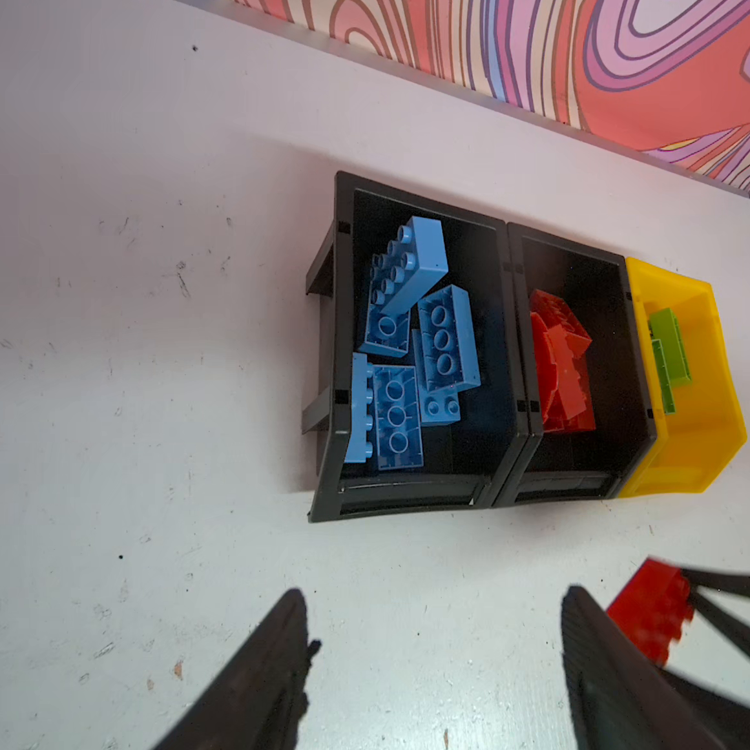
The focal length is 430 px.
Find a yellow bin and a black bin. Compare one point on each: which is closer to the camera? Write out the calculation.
Yellow bin: pixel (701, 435), depth ≈ 41.1 cm
Black bin: pixel (473, 449), depth ≈ 29.4 cm
Compare the depths: 29.4 < 41.1
Closer: black bin
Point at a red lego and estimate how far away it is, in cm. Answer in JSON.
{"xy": [649, 610], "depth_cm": 25.3}
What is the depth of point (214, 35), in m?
0.324
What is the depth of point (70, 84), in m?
0.268
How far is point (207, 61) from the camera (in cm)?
31.5
